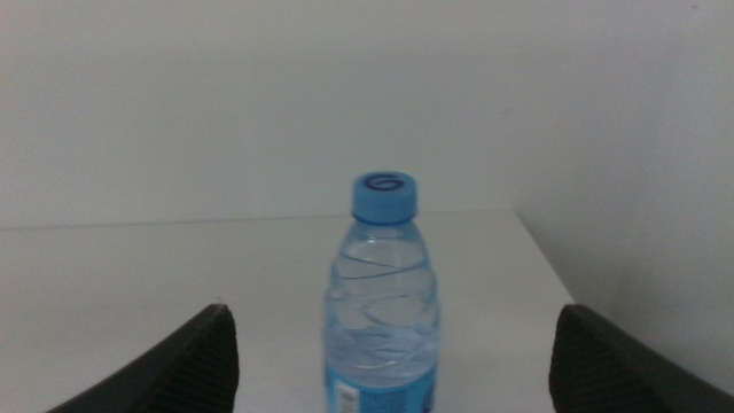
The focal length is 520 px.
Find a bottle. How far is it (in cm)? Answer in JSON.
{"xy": [360, 325], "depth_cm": 26.9}
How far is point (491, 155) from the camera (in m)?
0.537
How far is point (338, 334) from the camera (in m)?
0.277
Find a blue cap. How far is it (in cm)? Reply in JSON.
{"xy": [385, 189], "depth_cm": 25.1}
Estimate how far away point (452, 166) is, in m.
0.540
